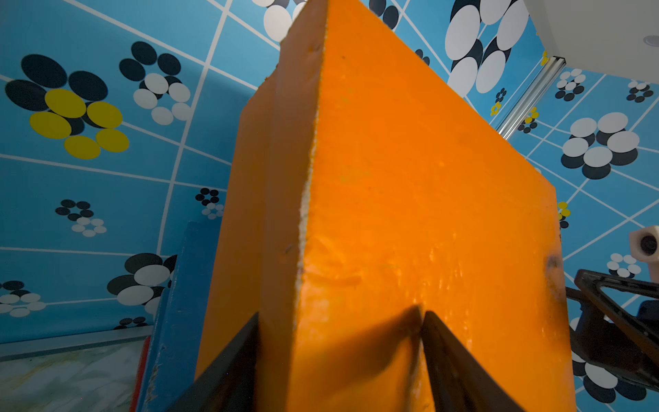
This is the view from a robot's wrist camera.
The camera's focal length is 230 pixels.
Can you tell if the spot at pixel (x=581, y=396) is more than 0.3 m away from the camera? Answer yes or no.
Yes

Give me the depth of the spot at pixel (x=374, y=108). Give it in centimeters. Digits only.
8.9

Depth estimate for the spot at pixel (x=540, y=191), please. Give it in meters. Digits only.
0.250

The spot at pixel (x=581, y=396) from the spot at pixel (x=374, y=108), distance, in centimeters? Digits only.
79.3

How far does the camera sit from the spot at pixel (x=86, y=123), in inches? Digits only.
11.6

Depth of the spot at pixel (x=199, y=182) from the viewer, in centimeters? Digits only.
39.9

